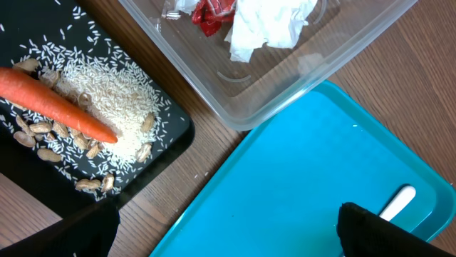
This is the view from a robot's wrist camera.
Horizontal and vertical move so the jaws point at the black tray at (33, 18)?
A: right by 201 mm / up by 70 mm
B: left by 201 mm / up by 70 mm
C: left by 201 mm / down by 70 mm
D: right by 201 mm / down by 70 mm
B
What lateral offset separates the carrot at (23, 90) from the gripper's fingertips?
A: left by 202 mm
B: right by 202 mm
A
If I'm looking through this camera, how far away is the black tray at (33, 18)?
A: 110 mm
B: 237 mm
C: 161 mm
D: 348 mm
B
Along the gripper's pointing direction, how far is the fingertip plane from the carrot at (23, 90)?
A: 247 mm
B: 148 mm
B
